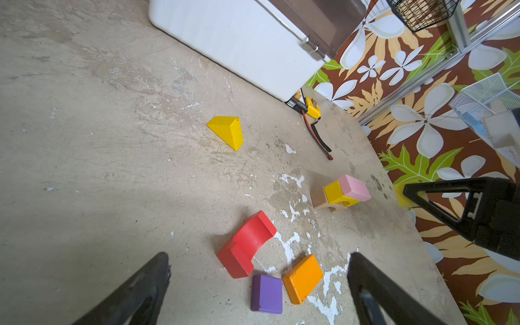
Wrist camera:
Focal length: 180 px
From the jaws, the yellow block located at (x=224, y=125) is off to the left as seen in the photo.
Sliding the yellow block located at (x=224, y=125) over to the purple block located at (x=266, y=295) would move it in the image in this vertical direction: down.
